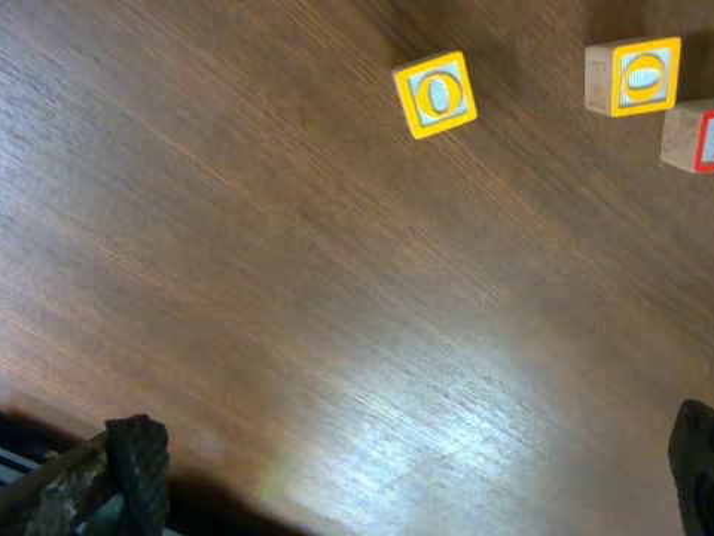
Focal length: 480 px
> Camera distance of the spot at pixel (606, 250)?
around 27 centimetres
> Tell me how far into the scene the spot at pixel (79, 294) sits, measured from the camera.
around 29 centimetres
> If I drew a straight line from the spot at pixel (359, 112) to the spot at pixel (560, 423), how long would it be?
around 25 centimetres
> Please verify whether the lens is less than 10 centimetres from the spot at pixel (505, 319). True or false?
false
